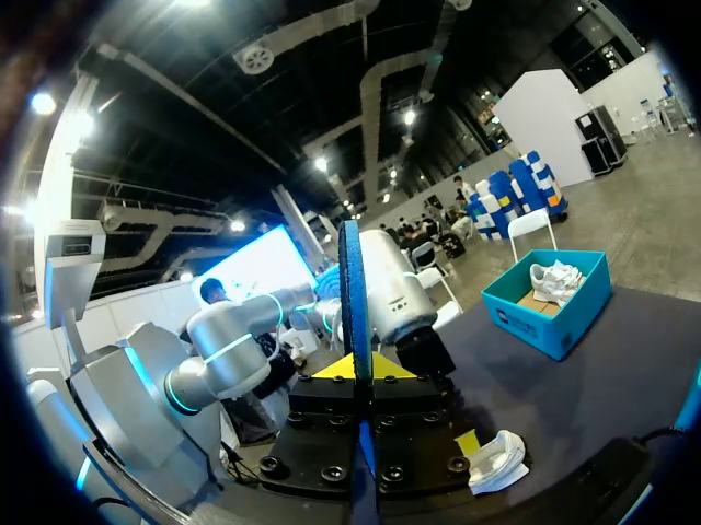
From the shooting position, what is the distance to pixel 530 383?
40.7 centimetres

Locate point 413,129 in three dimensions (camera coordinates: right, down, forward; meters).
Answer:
(1.488, -4.358, 6.150)

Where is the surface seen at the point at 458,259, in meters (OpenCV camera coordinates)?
(1.976, -0.198, 4.649)

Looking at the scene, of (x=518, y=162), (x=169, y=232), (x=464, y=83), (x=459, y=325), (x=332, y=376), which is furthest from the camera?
(x=464, y=83)

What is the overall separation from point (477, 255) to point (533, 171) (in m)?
1.983

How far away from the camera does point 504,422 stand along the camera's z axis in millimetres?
361

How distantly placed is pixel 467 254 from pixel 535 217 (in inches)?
122.87

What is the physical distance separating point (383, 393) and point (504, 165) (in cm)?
651.8

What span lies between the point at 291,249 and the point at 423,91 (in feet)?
18.581

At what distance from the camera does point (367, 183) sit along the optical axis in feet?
21.478

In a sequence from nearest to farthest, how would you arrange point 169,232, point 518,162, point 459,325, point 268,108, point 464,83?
point 459,325 < point 518,162 < point 268,108 < point 169,232 < point 464,83

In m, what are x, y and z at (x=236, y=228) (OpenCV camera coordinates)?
(-3.443, -1.090, 5.370)

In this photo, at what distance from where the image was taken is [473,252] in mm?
4375

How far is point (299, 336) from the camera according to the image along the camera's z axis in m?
4.131

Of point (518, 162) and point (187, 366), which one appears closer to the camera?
point (187, 366)

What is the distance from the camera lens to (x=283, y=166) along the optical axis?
510.1 centimetres

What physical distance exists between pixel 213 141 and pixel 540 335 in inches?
195.36

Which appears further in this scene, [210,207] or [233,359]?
[210,207]

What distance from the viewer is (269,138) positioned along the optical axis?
4.034 metres

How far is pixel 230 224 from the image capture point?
523.9cm

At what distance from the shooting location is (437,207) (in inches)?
240.86

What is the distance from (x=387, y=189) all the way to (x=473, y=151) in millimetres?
2957

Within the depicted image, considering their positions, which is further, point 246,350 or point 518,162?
point 518,162
